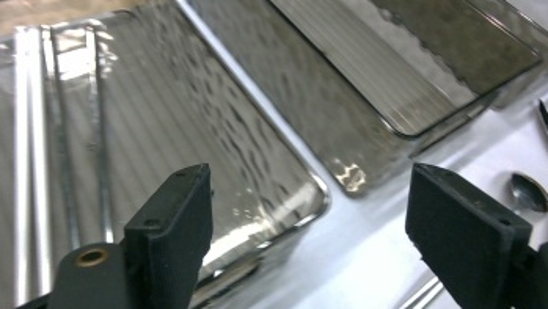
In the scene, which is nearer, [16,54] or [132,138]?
[132,138]

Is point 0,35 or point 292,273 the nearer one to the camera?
point 292,273

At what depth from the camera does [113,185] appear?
214mm

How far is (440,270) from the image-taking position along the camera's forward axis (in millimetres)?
84

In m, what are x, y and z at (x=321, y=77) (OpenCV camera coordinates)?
(0.029, -0.046, 0.207)

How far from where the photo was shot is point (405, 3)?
307 millimetres

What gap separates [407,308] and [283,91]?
6.48 inches

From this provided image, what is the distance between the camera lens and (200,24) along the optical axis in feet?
1.039

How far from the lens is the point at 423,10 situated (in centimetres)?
29.4

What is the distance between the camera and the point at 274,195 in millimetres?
198

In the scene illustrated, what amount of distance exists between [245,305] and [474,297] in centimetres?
14.1

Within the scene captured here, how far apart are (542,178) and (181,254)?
12.36 inches

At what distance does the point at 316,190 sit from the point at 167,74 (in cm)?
17.5

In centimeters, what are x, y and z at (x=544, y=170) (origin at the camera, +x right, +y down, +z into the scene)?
(22.8, 1.3, 27.9)

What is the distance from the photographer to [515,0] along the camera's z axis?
38.5 centimetres

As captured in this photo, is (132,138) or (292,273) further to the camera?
(132,138)

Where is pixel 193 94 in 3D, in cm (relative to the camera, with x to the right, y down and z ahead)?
(-5.7, -4.3, 24.6)

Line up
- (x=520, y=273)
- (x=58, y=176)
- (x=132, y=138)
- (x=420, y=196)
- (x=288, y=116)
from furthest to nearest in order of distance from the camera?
(x=288, y=116) → (x=132, y=138) → (x=58, y=176) → (x=420, y=196) → (x=520, y=273)

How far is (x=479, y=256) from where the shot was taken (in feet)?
0.231

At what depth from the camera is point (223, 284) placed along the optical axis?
0.135m

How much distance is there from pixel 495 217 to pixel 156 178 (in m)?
0.195

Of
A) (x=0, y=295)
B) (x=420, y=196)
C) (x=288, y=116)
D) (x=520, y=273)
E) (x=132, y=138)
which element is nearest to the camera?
(x=520, y=273)

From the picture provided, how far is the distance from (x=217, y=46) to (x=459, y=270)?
0.896 feet
